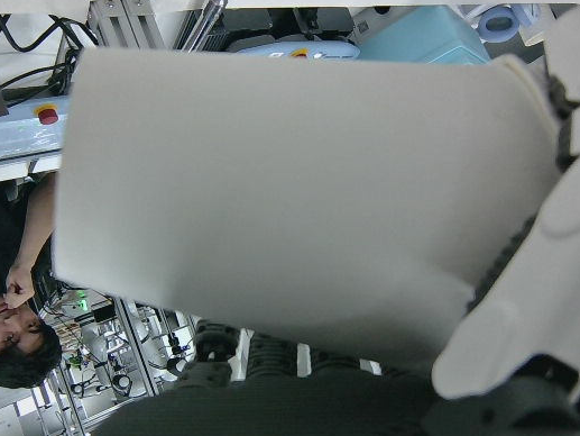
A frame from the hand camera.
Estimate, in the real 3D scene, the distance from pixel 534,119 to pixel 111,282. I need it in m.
0.096 m
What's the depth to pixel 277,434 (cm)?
7.8 cm
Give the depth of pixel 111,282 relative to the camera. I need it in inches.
4.7 in
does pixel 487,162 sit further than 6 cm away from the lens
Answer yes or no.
yes
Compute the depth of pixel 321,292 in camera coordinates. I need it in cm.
10.5 cm
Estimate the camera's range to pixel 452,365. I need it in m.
0.079 m
